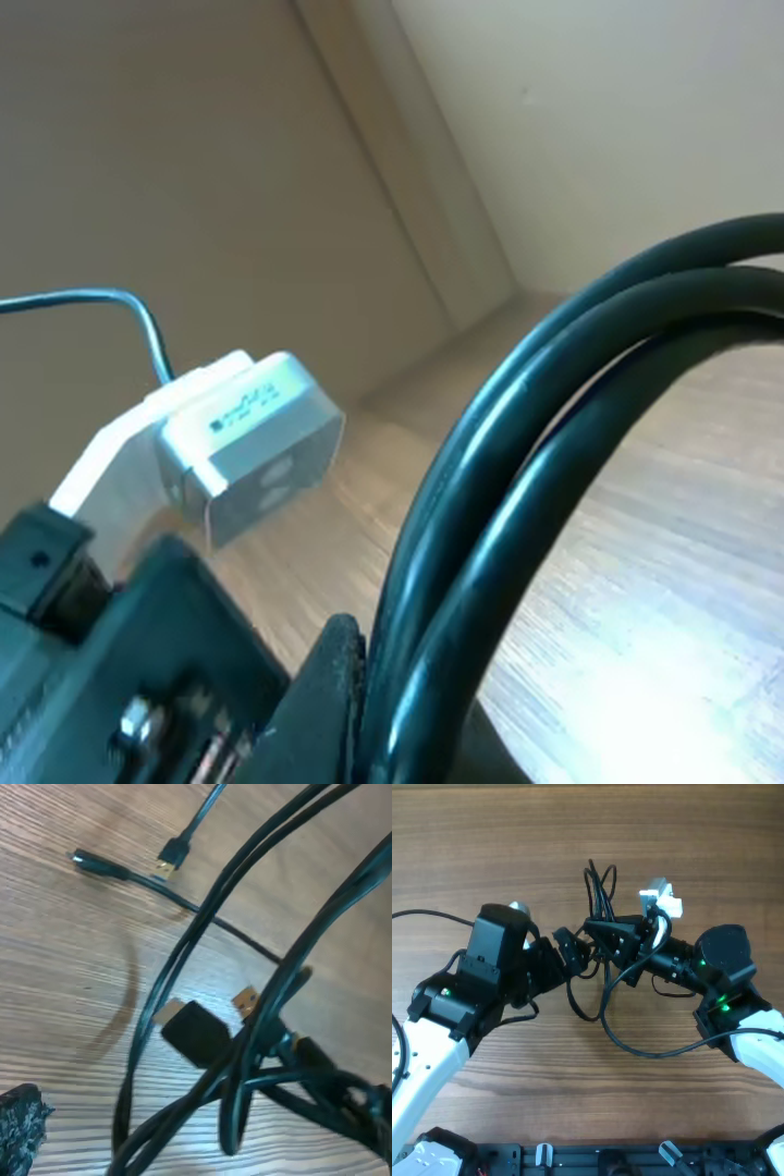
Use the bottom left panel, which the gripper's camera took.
d_depth(the spot at (x=133, y=1113), the spot at (x=389, y=1132)):
7.8 inches
which nearer the spot at (x=255, y=917) or the spot at (x=83, y=954):
the spot at (x=83, y=954)
more remote of the spot at (x=98, y=829) and the spot at (x=346, y=848):
the spot at (x=346, y=848)
the black connector seen at (x=94, y=863) range from camera:
9.7 inches
the spot at (x=24, y=1058) camera depth:
9.3 inches
the spot at (x=255, y=917) to the black connector seen at (x=94, y=863) dist:
6.2 inches
